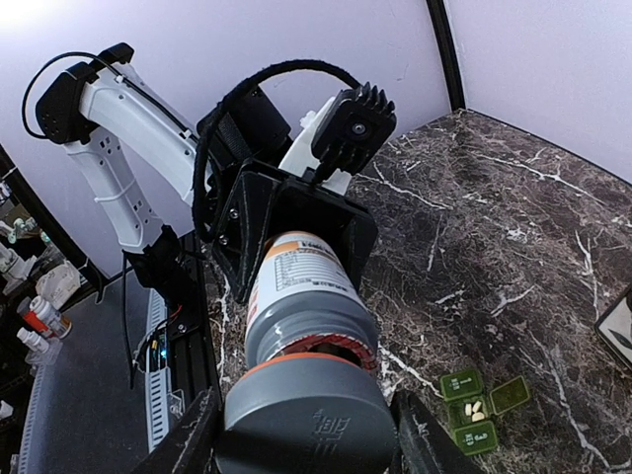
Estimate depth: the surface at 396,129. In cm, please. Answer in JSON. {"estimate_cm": 78.1}
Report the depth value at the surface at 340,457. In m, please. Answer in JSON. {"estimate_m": 0.077}
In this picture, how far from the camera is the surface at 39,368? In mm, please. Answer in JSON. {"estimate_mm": 576}
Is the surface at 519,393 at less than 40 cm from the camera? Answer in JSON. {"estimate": true}
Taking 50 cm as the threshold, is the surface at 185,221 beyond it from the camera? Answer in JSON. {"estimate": true}
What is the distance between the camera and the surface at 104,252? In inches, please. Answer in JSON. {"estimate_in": 27.6}
